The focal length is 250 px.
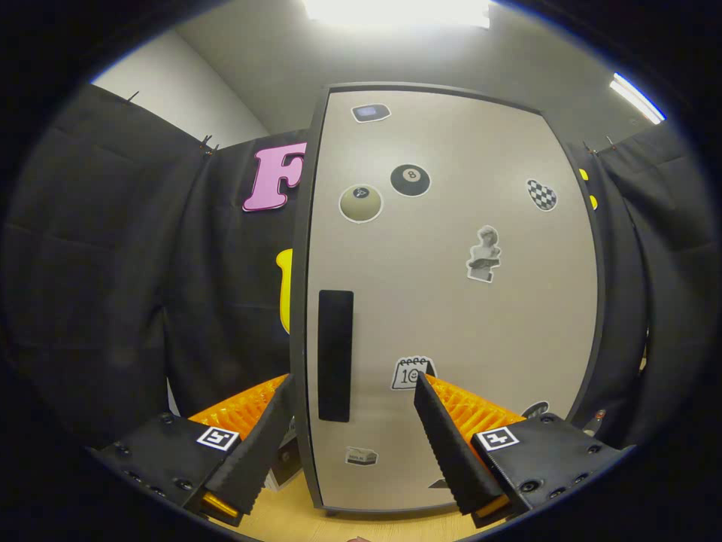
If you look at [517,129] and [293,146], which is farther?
[293,146]

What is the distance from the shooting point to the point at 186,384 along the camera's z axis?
24.54 inches

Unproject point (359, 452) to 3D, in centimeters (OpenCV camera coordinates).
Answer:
(-0.2, 24.8, 21.9)

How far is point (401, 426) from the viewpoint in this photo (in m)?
0.219

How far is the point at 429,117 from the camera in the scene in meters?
0.257

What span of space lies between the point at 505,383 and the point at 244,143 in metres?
1.215

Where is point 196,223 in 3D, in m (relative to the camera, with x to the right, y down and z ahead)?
(-0.601, -0.205, 0.746)

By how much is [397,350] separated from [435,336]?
0.133 feet

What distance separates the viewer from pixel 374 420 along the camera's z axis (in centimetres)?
22.2

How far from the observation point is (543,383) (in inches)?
8.07

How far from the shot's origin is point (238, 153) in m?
0.837

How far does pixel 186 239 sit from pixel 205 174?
33.7 cm

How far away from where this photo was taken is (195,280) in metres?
0.708

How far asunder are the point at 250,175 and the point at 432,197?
0.817 meters

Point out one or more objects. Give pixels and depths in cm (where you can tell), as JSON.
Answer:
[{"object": "black booth cloth", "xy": [122, 286]}, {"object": "shoe cabinet door", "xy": [476, 316], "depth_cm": 22.4}, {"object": "black vertical handle strip", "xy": [335, 354], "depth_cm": 21.3}]

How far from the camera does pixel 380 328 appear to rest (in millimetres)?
232

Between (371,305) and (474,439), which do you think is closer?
(474,439)

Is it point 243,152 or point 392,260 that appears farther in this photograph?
point 243,152
